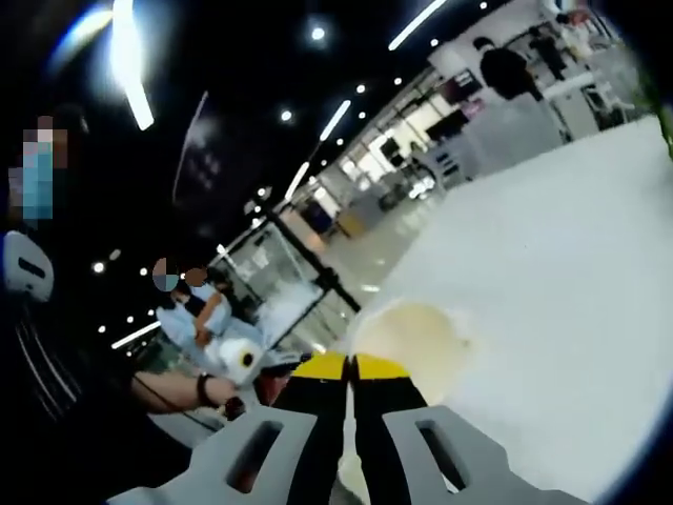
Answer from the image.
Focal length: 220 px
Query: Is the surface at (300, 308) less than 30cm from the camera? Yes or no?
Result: No
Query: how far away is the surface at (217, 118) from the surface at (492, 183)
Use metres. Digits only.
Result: 1.047
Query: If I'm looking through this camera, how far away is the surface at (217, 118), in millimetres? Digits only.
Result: 466
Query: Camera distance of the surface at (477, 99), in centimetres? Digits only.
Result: 191.4
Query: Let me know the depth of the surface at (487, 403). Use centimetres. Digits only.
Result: 21.7
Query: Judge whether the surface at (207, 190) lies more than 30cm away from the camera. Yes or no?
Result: Yes
